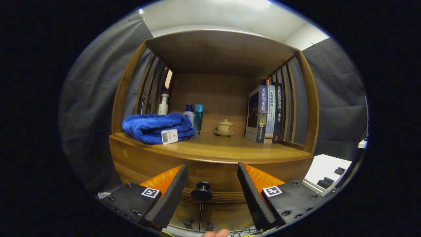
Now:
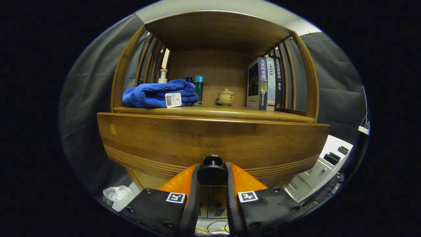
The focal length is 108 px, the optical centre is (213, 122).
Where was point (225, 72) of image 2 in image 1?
[225, 99]
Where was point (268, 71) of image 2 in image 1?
[268, 102]
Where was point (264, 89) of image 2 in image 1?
[263, 122]
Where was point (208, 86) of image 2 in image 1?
[207, 114]
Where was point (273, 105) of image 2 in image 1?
[271, 138]
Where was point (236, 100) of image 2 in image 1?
[235, 130]
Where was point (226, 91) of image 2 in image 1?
[225, 122]
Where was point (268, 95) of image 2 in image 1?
[267, 128]
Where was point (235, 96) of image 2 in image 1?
[234, 127]
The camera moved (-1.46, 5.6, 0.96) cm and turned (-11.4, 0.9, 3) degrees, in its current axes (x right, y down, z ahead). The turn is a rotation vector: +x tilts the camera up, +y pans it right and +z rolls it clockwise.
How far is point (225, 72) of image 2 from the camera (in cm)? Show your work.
In image 1: (225, 99)
Lens distortion: too large to triangulate
Estimated depth ≈ 53.2 cm
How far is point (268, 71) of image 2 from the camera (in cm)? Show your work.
In image 1: (268, 102)
Lens distortion: too large to triangulate
Estimated depth ≈ 33.7 cm
